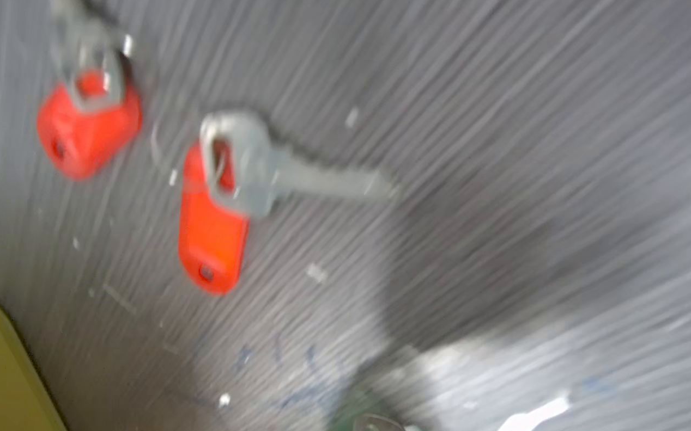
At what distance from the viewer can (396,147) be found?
0.272 ft

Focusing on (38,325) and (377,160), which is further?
(38,325)

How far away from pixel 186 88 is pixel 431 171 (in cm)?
6.6

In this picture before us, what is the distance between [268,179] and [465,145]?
0.050 metres

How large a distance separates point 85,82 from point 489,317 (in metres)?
0.123

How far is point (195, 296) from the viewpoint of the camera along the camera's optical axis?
0.132 m

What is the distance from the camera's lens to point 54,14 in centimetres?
10.7

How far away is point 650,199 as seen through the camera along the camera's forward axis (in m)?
0.066

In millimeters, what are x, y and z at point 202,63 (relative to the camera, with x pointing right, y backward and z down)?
(-34, -96, -34)

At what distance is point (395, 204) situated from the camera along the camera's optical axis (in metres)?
0.088

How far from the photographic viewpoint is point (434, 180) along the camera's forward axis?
8.2 cm

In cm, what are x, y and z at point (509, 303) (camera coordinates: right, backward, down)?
(4.0, -8.4, 2.0)

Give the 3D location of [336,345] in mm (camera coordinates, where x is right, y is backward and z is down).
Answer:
(-3, -113, 38)

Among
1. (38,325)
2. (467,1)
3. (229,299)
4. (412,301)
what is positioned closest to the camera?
(467,1)

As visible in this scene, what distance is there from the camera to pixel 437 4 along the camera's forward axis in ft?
0.229

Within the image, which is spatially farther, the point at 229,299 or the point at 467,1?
the point at 229,299

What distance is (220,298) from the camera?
0.127 metres

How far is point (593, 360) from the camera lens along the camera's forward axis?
8.1cm

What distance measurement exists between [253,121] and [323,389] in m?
0.085

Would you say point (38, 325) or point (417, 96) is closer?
point (417, 96)

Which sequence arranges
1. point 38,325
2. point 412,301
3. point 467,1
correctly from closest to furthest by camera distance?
point 467,1 < point 412,301 < point 38,325

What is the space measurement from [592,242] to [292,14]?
7.7 cm

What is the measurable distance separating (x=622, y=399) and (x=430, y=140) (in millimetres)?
75
